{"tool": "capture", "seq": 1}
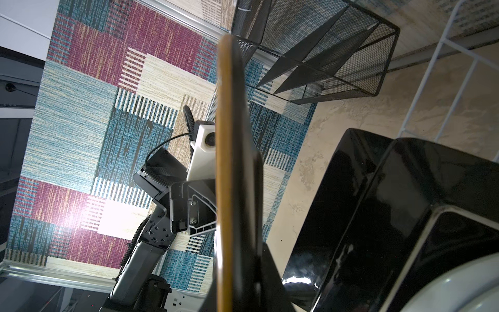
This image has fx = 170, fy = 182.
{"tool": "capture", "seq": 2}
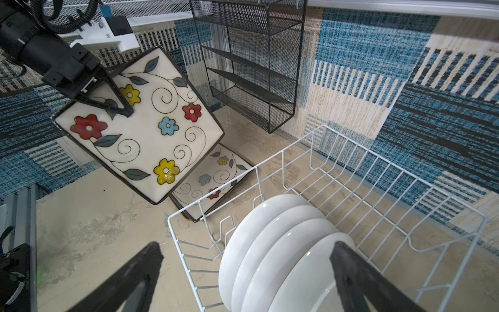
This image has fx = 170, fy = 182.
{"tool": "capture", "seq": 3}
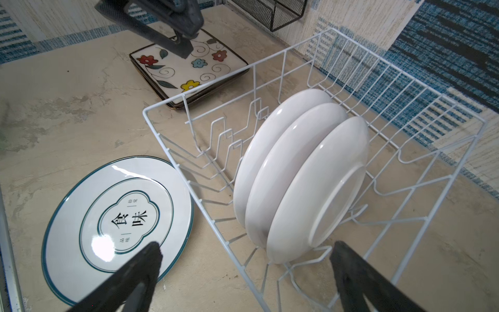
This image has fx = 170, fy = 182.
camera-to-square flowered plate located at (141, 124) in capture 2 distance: 13.1 in.
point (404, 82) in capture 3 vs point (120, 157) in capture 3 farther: Point (404, 82) in capture 3.
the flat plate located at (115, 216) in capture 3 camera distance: 10.9 in.
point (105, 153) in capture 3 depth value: 13.1 in.
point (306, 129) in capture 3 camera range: 6.7 in.
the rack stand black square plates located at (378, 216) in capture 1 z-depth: 5.5 in.
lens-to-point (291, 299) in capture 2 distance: 7.4 in.
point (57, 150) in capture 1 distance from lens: 24.5 in.
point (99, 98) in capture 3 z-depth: 15.6 in.
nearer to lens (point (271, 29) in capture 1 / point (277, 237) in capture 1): Point (271, 29) in capture 1.
